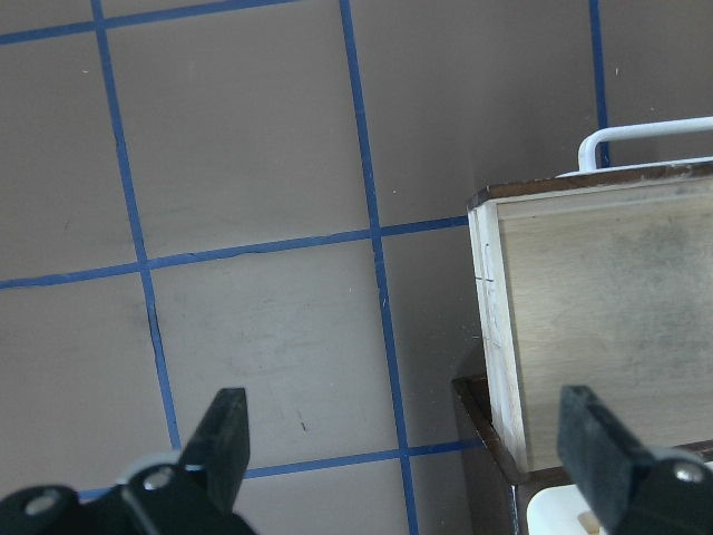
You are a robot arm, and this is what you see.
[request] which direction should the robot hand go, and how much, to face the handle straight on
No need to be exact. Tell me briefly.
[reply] Move the gripper 17cm right and 9cm up.
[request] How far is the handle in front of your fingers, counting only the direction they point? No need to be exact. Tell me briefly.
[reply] The handle: 25cm.
